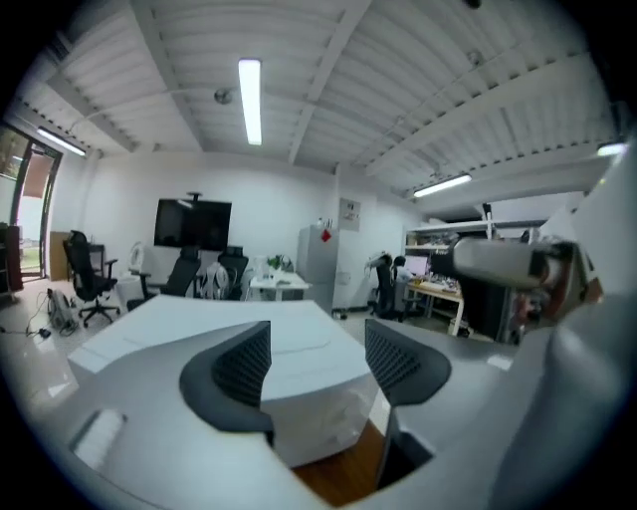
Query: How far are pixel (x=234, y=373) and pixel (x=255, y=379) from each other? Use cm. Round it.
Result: 2 centimetres
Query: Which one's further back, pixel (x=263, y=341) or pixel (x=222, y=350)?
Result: pixel (x=263, y=341)
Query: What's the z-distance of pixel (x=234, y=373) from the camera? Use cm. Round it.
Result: 5 centimetres
